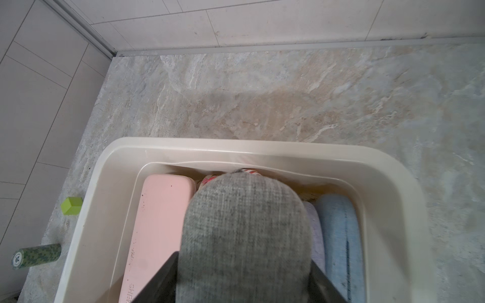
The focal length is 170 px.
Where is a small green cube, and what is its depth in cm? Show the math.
Location: (71, 206)
Edge pixels: (71, 197), (71, 215)
Span in the image = 215 − 197 = 18 px
Actual span ≈ 4.4 cm
Depth = focal length × actual span ÷ span in the image = 170 × 4.4 ÷ 18 = 41.6 cm
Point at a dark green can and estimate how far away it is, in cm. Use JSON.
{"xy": [37, 255], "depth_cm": 39.3}
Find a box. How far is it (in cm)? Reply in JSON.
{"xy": [236, 146], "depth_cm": 16.8}
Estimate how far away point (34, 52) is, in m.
0.471
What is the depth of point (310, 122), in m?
0.330
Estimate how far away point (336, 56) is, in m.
0.345
